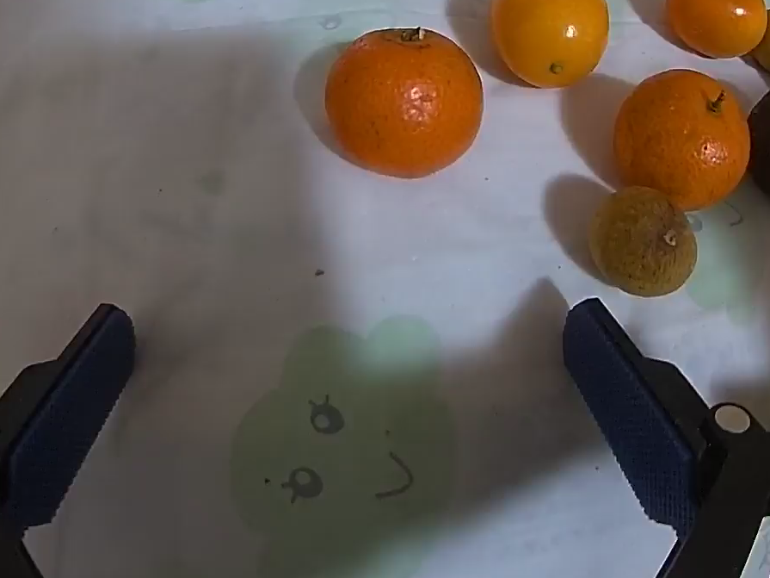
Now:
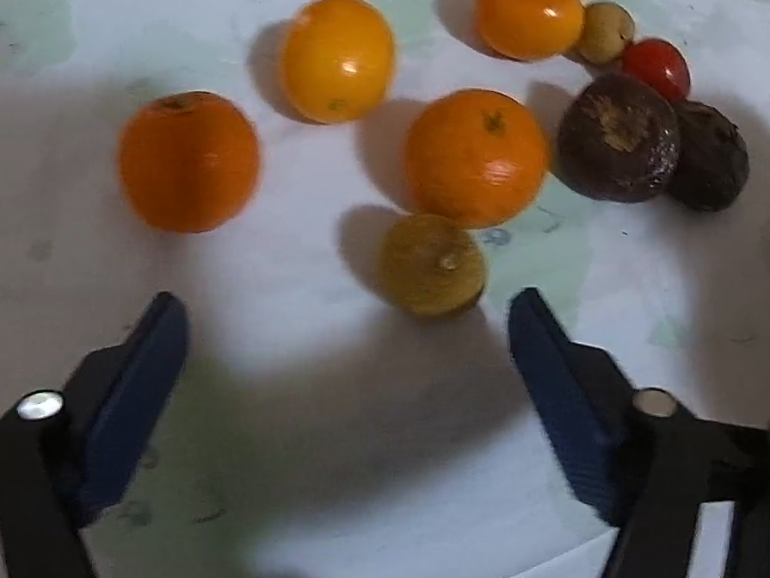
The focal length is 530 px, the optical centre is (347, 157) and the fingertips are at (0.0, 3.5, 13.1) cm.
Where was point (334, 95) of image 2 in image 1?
[555, 56]
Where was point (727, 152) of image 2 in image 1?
out of view
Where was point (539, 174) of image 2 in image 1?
[743, 163]
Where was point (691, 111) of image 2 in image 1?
out of view
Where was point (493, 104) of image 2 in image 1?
[711, 87]
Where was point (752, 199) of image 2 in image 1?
out of view
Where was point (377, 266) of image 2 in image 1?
[589, 236]
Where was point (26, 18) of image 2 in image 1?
out of view
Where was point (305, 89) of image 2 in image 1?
[523, 47]
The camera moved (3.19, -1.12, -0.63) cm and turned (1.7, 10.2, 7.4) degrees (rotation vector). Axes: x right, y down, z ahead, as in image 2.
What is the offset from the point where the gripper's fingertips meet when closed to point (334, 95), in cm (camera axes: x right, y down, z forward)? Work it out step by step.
In image 1: (555, 56)
Lens distortion: too large to triangulate
Estimated depth ≈ 15.3 cm
Right of the camera = (x - centre x) × depth / focal length = (334 - 347) × 15.3 / 530 = -0.4 cm
Down from the camera = (y - centre y) × depth / focal length = (95 - 157) × 15.3 / 530 = -1.8 cm
Offset = (right, down, depth) - fingertips = (-0.4, -1.8, 15.3) - (0.0, 3.5, 13.1) = (-0.4, -5.3, 2.2) cm
Between the fingers? no
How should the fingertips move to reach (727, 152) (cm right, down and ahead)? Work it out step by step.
In image 1: out of view, so can't triangulate
Estimated depth ≈ 14.5 cm
Right of the camera ≈ 12.8 cm
Down from the camera ≈ -0.1 cm
Offset = (right, down, depth) - fingertips = (12.8, -0.1, 14.5) - (0.0, 3.5, 13.1) = (12.8, -3.6, 1.4) cm
Between the fingers? no
